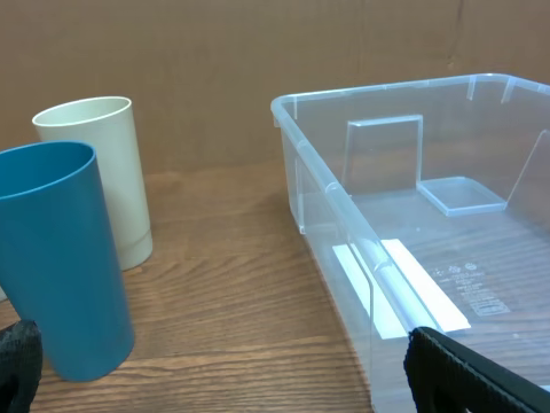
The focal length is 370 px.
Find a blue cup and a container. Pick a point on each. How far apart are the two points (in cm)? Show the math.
Blue cup: at (23, 195), depth ≈ 19.9 cm
Container: at (438, 165), depth ≈ 46.8 cm
Offset across the image ≈ 37.9 cm
Depth offset = 46.8 - 19.9 = 26.9 cm
Straight-line distance = √(offset across the image² + depth offset²) = √(37.9² + 26.9²) = 46.5 cm
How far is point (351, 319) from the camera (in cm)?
27.0
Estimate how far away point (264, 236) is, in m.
0.428
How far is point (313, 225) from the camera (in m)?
0.333
